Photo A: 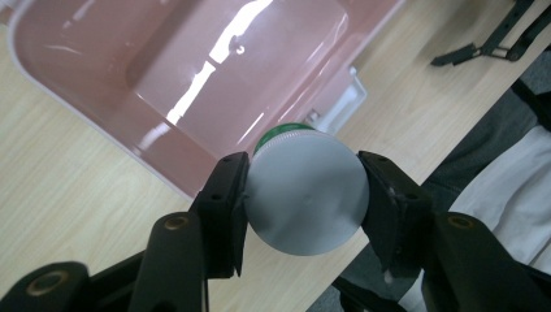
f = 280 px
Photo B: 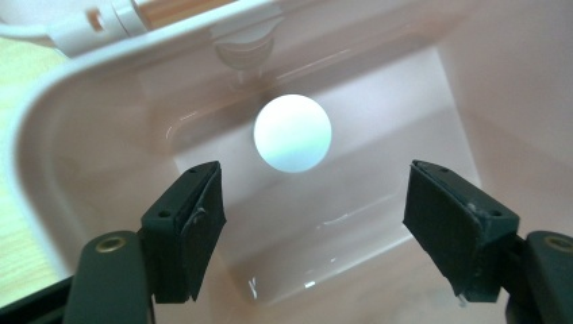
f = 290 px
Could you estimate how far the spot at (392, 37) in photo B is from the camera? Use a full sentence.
The spot at (392, 37) in photo B sits 21 cm from the camera.
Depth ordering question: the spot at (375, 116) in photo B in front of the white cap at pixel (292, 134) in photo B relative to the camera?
no
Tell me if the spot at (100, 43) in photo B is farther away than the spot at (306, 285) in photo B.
no
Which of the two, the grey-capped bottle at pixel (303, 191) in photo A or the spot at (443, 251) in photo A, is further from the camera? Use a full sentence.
Given the grey-capped bottle at pixel (303, 191) in photo A and the spot at (443, 251) in photo A, the farther one from the lens is the grey-capped bottle at pixel (303, 191) in photo A.
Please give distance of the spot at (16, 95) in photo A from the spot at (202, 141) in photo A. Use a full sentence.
The segment joining the spot at (16, 95) in photo A and the spot at (202, 141) in photo A has a length of 18 cm.
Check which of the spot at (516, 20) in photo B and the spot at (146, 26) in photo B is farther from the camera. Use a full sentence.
Given the spot at (516, 20) in photo B and the spot at (146, 26) in photo B, the farther one from the lens is the spot at (516, 20) in photo B.
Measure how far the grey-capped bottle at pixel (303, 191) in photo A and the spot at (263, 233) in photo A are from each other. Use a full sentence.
The grey-capped bottle at pixel (303, 191) in photo A and the spot at (263, 233) in photo A sit about 2 cm from each other.
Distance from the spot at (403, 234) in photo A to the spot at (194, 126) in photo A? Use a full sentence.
In the real scene, the spot at (194, 126) in photo A and the spot at (403, 234) in photo A are separated by 25 cm, point to point.
